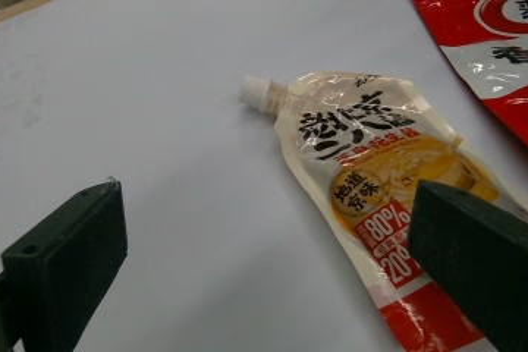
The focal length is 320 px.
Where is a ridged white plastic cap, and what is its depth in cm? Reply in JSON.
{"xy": [254, 90], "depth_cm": 18.9}
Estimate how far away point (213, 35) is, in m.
0.261
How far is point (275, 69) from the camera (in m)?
0.227
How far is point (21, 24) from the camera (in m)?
0.319
